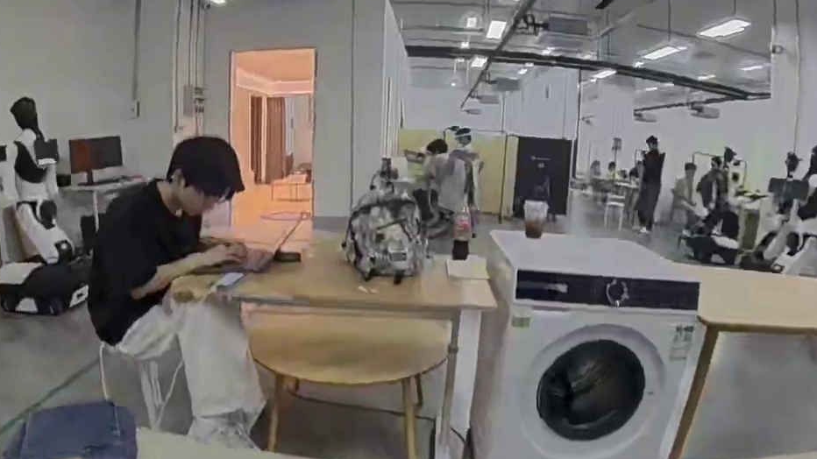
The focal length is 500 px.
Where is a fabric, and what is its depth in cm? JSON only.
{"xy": [210, 338], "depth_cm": 145.8}
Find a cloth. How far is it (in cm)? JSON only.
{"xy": [81, 441], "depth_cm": 81.2}
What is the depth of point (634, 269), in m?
1.314
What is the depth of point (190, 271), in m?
1.512
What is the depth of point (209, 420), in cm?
145.4
